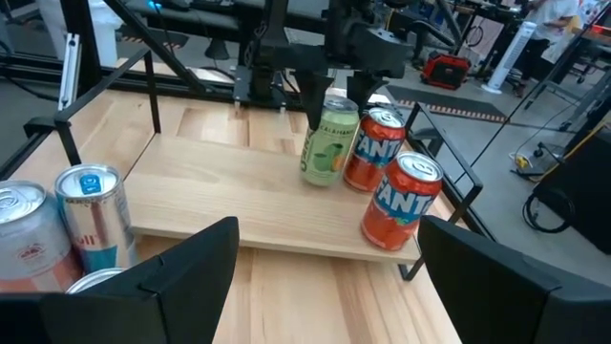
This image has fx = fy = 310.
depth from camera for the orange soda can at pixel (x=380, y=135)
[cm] Maybe 42.5 cm.
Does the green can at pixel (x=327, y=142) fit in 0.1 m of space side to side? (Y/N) Y
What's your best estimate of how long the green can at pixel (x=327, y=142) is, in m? About 0.133 m.
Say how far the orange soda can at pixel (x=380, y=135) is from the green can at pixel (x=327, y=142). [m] approx 0.073 m
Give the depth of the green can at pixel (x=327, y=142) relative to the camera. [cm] Roughly 42.6 cm from the viewpoint.
